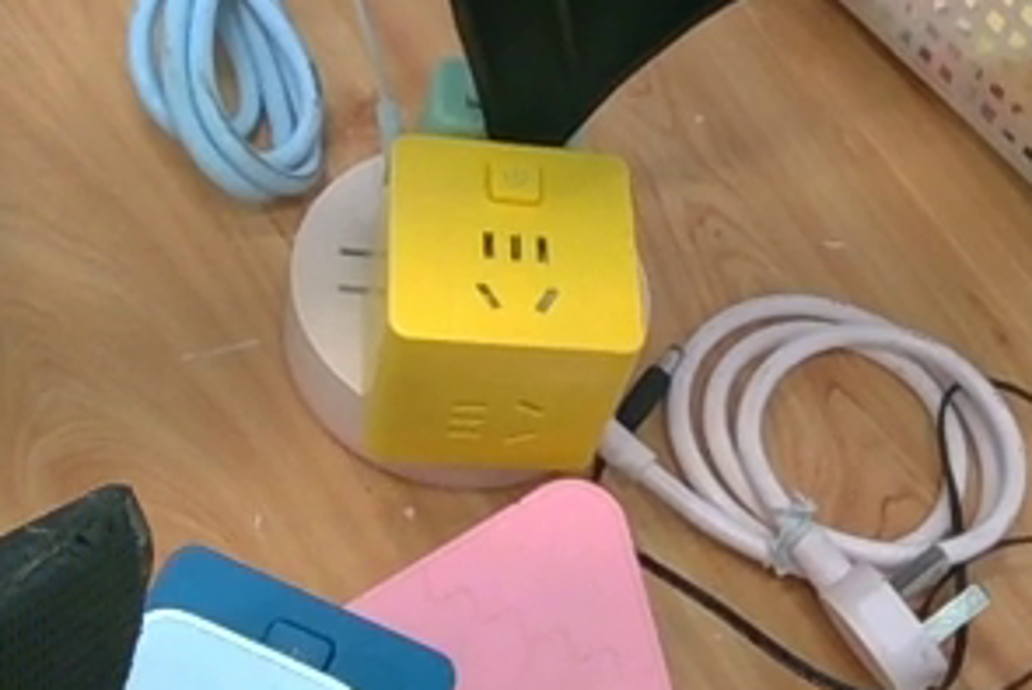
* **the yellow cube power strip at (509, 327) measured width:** 6.1 cm
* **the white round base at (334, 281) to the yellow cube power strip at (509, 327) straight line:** 8.5 cm
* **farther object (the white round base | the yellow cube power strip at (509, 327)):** The white round base
